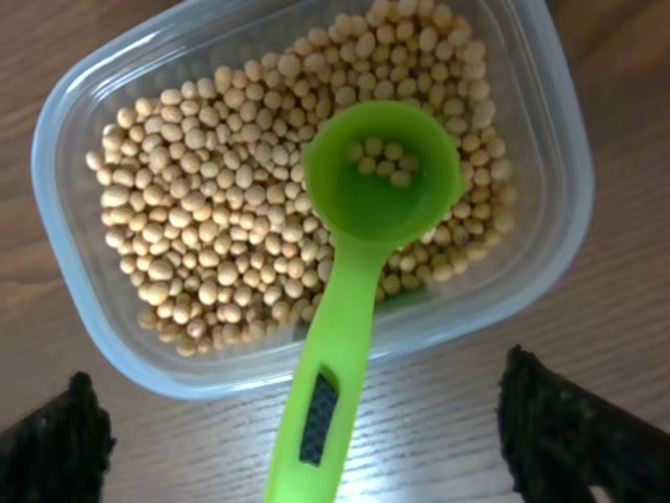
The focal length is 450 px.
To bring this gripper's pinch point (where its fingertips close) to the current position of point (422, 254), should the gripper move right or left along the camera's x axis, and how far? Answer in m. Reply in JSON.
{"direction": "right", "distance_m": 0.040}

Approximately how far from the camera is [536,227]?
0.458 feet

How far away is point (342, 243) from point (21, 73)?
18.9cm

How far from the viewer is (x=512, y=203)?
0.502 ft

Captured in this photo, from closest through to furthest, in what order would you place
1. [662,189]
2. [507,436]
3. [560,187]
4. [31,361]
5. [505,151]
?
[507,436]
[560,187]
[505,151]
[662,189]
[31,361]

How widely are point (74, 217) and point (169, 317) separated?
0.154ft

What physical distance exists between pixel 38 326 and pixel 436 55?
0.227 meters

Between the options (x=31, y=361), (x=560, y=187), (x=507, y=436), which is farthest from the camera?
(x=31, y=361)

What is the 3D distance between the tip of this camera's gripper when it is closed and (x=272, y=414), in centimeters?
13.7

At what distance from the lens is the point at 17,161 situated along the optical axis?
21.0 cm

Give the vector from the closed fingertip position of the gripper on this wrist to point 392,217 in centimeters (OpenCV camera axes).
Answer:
(2.8, -4.5, 5.1)

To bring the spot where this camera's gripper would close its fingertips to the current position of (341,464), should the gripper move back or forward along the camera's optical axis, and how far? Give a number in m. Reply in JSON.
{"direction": "forward", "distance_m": 0.038}

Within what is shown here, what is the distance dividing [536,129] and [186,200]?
0.113m

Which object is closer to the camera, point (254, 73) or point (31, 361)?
point (254, 73)

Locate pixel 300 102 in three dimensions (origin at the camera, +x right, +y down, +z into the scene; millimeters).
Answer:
(-13, -54, 165)

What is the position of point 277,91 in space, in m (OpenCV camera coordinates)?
(-0.021, -0.058, 0.161)

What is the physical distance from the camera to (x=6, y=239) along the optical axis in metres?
0.216

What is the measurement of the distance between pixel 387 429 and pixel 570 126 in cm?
15.6

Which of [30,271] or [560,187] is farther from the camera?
[30,271]

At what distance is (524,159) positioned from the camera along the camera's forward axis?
0.143 metres

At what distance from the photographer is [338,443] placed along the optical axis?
13.2cm

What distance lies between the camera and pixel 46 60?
202 millimetres

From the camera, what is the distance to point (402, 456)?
0.729 ft

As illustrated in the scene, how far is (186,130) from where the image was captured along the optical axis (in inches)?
6.11

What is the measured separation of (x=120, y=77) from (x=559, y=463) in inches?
5.79

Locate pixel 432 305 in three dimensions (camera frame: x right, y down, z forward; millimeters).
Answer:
(29, 17, 144)

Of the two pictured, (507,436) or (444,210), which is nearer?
(507,436)
